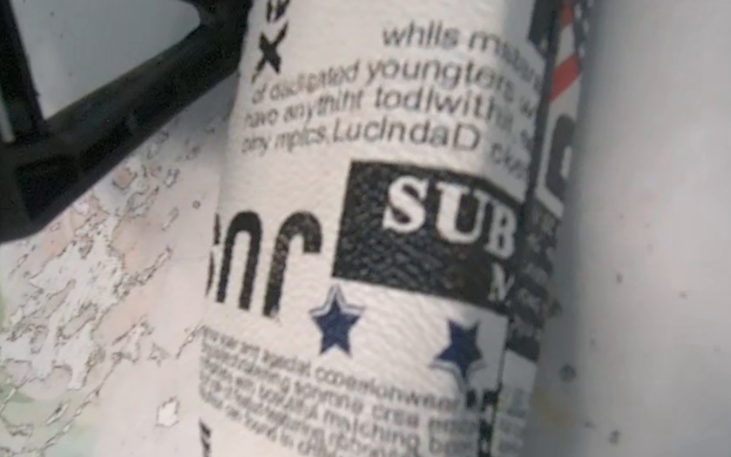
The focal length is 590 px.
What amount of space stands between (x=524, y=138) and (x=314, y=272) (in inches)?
1.34

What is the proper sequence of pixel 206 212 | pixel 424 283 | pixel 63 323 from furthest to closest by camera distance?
1. pixel 63 323
2. pixel 206 212
3. pixel 424 283

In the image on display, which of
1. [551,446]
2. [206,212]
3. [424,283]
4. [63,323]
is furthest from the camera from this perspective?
[63,323]

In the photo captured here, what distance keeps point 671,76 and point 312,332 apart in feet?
0.241

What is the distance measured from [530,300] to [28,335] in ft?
0.567

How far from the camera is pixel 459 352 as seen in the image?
7.6 centimetres

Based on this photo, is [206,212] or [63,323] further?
[63,323]

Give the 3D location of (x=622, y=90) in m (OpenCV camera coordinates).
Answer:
(0.045, -0.022, 0.109)

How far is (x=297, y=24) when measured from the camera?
9.9 cm

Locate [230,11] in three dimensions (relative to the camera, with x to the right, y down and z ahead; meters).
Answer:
(-0.030, -0.043, 0.133)

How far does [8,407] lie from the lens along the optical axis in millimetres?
186

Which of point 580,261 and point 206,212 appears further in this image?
point 206,212

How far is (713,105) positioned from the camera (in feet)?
0.331

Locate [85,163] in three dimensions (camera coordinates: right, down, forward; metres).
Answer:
(-0.051, -0.010, 0.106)

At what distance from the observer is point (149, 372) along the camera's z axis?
155mm

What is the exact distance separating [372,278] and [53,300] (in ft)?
0.484

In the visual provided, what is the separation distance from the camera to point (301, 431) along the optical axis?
79 mm

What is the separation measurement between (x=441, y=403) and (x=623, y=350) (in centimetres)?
4.0

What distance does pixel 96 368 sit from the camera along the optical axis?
167 mm

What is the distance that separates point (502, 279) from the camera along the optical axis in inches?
3.16

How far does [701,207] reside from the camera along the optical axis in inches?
3.84

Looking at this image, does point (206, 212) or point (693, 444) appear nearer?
point (693, 444)
